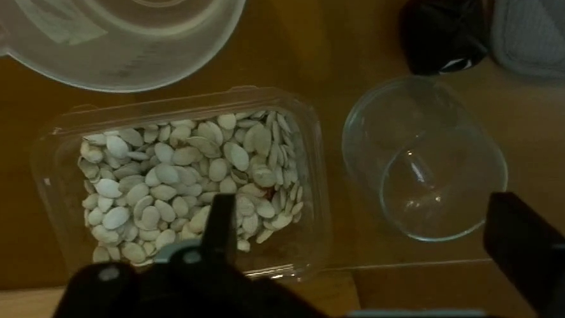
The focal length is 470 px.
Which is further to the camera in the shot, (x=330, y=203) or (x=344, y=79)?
(x=330, y=203)

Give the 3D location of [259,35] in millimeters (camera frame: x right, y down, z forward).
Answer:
(-17, -88, 332)

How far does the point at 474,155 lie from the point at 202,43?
207mm

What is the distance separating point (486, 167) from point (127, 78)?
0.246 metres

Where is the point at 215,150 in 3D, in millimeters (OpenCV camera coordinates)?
(-47, -6, 327)

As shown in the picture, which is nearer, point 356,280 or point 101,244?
point 101,244

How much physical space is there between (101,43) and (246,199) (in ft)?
0.472

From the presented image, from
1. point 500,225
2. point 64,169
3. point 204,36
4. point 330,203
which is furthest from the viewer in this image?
point 330,203

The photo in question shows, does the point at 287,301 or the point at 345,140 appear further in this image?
the point at 345,140

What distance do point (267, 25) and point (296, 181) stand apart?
0.115m

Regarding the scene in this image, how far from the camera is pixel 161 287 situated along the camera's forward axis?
112 millimetres

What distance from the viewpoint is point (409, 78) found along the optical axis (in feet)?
1.080

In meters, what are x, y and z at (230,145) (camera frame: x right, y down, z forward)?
(-0.037, -0.009, 0.328)

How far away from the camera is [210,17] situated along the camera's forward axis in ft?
0.993

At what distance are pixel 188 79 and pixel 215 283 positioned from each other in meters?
0.259

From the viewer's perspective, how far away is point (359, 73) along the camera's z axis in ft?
1.127

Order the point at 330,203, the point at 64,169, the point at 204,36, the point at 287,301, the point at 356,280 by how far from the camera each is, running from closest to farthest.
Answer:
the point at 287,301
the point at 204,36
the point at 64,169
the point at 330,203
the point at 356,280

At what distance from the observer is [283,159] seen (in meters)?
0.337

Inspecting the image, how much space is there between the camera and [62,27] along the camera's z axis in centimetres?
25.6

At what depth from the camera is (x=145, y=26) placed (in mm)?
310

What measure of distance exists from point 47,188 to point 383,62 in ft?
0.807

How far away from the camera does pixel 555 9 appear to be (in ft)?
1.071

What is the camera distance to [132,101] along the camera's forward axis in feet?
1.135
